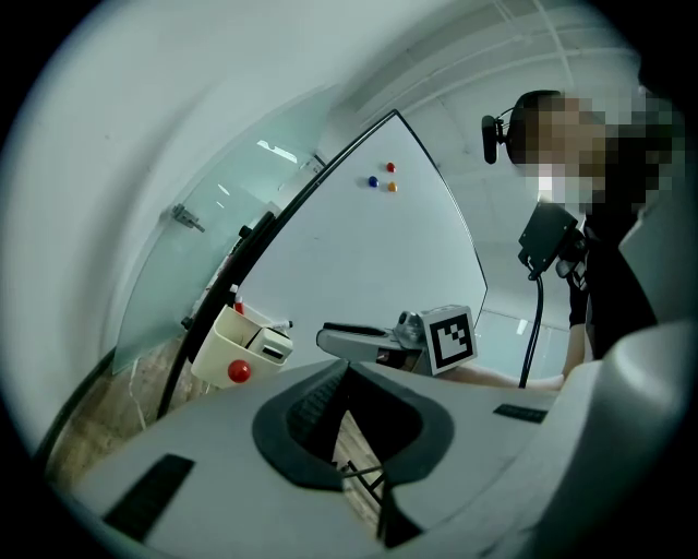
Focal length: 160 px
Operator: Which lies at the greater depth: pixel (340, 142) or pixel (250, 368)?
Robot: pixel (340, 142)
Operator: Pick the nearer of pixel (482, 227) and pixel (399, 187).
Robot: pixel (399, 187)
Operator: So how far away from us is pixel (432, 335) in this picture, in metres? No need to be exact. Just the number.
Robot: 0.16
